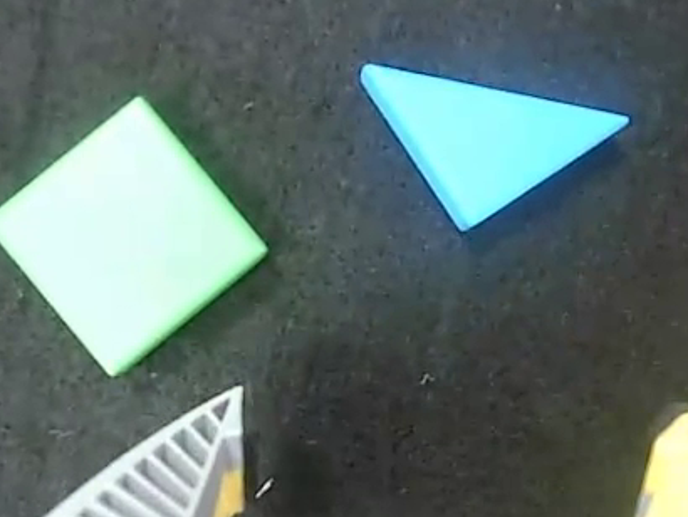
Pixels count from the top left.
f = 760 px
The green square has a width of 35 mm.
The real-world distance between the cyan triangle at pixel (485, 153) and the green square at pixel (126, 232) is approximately 64 mm.
